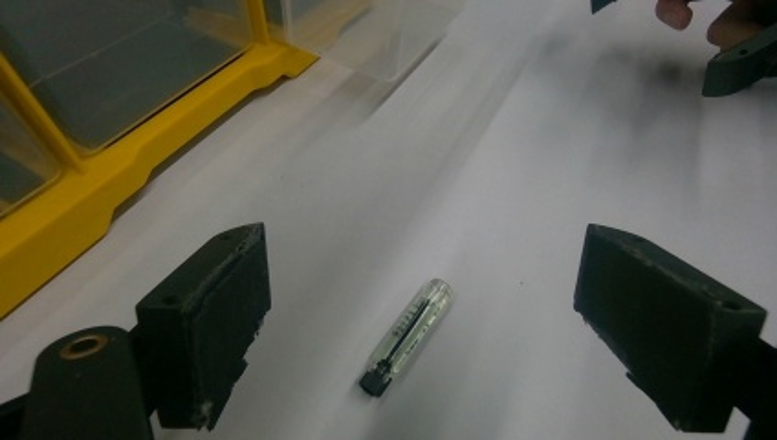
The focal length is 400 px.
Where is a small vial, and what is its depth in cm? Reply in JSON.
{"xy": [422, 316], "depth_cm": 15.5}
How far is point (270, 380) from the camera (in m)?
0.144
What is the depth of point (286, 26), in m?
0.224
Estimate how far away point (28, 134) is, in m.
0.144
